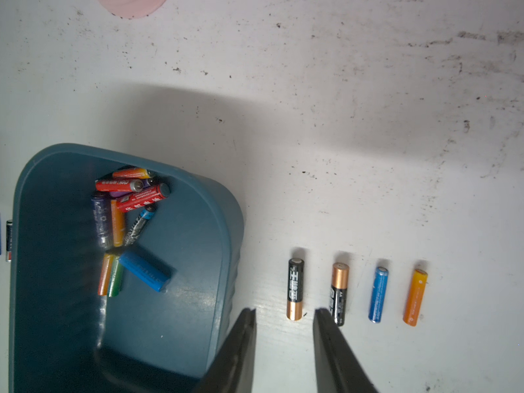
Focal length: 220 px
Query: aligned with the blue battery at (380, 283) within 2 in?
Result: no
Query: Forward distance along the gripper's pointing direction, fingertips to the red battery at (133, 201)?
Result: 11.4 cm
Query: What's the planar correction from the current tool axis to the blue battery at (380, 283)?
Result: right 8.2 cm, down 5.3 cm
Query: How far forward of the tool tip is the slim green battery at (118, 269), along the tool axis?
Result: 10.2 cm
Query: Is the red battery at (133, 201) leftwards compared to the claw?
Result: yes
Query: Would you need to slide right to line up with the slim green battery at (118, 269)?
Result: no
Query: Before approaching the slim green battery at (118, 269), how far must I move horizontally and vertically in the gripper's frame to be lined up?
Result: left 16.1 cm, down 7.1 cm
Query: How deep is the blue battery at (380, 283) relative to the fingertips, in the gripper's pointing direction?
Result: 7.1 cm
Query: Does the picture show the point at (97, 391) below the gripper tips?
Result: yes
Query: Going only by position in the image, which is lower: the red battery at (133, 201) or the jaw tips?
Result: the jaw tips
